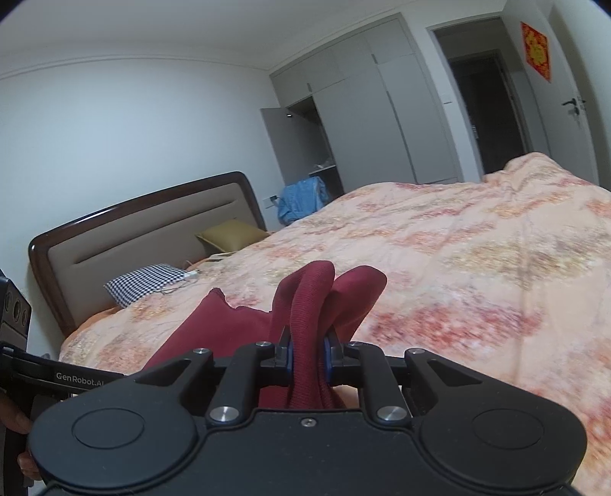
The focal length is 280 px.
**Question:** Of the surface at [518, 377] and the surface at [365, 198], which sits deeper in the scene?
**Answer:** surface at [365, 198]

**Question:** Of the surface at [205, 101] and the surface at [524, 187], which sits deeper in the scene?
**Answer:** surface at [205, 101]

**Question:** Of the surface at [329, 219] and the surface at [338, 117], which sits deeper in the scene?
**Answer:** surface at [338, 117]

